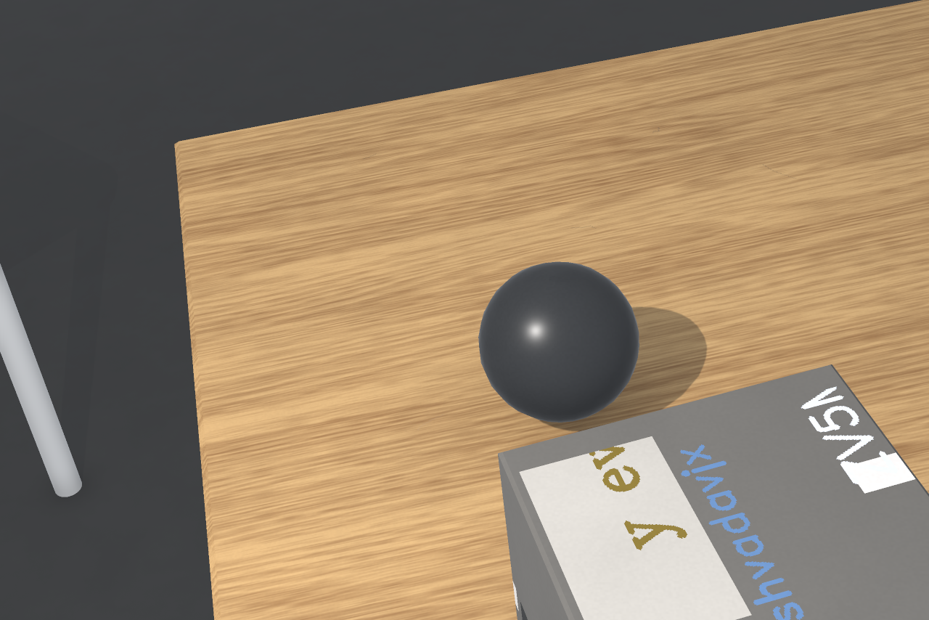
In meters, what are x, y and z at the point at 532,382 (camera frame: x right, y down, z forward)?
(0.017, 0.019, 0.373)

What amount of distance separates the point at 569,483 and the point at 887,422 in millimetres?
143

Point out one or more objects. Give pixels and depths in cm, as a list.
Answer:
- ball (559, 341): 36.9 cm

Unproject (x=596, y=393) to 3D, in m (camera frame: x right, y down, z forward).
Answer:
(0.034, 0.022, 0.375)

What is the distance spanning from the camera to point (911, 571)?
0.25m

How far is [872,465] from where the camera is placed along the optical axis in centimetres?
27.0

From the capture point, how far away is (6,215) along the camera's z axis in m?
1.91

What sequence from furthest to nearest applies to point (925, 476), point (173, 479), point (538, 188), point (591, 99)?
point (173, 479) → point (591, 99) → point (538, 188) → point (925, 476)

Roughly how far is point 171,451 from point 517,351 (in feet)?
3.96

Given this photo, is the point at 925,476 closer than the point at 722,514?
No

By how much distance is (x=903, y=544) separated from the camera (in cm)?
25.5

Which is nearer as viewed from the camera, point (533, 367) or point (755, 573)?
point (755, 573)

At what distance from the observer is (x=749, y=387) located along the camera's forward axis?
11.41 inches

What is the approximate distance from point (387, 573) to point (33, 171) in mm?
1746

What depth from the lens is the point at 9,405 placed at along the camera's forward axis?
5.288 feet

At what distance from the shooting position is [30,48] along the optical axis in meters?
2.28

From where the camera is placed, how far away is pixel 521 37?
2150 mm

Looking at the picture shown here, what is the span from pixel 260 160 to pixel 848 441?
0.29 m
